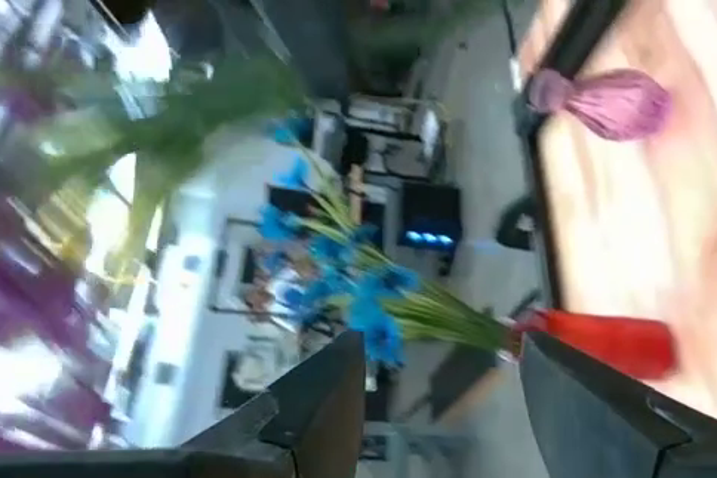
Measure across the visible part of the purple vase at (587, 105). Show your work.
True size: about 11.9 cm
Opposite edges: (528, 105), (670, 105)
Apparent size = 670 - 528 = 142 px
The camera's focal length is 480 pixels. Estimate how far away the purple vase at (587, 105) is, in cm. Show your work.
Depth = focal length * true size / apparent size = 480 * 11.9 / 142 = 40.2 cm
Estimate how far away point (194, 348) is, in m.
4.134
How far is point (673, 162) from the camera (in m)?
0.399
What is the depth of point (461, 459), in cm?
324.2
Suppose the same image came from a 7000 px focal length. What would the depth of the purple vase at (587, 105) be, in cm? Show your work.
Depth = focal length * true size / apparent size = 7000 * 11.9 / 142 = 586.6 cm
